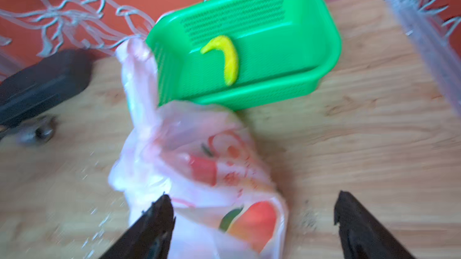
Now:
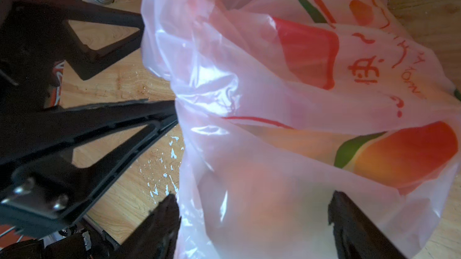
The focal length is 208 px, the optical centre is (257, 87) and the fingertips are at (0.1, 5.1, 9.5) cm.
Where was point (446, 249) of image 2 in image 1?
out of view
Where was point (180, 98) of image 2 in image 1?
[137, 193]
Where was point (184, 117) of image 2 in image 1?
[135, 203]
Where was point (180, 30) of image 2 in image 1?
[145, 161]
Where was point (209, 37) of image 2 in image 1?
[158, 163]
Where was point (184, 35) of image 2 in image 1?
[147, 163]
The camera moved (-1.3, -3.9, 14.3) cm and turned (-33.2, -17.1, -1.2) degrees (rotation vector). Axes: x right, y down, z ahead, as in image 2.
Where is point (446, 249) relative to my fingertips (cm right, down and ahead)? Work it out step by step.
Same point in image 1: out of view, so can't triangulate
Depth ≈ 16.0 cm
Right of the camera ≈ 14.7 cm
Down from the camera ≈ 11.7 cm
From the fingertips = (right, down, depth) - fingertips = (14.7, 11.7, 16.0) - (0.1, 5.1, 9.5) = (14.6, 6.6, 6.5) cm
Would closing now pinch that exact spot? no
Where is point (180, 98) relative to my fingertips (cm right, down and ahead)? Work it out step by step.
Same point in image 1: (137, 193)
Lens distortion: small
With the camera's turn undone = (137, 193) rotated by (33.2, 17.1, 1.2) degrees = (217, 58)
Parallax in y = 58 - 98 = -40 px
Pixels from centre = 58 - 87 = -29 px
Depth = (focal length × move down - pixels from centre × move ahead) / parallax = (208 × (-3.9) - (-29) × 14.3) / (-40) = (-811.2 - (-414.7)) / (-40) = -396.5 / (-40) = 9.9 cm
Right of the camera = (x - centre x) × depth / focal length = (180 - 257) × 9.9 / 208 = -3.7 cm
Down from the camera = (y - centre y) × depth / focal length = (98 - 87) × 9.9 / 208 = 0.5 cm
From the fingertips = (right, down, depth) - fingertips = (-3.7, 0.5, 9.9) - (0.1, 5.1, 9.5) = (-3.8, -4.6, 0.4) cm
Would closing now pinch that exact spot? no
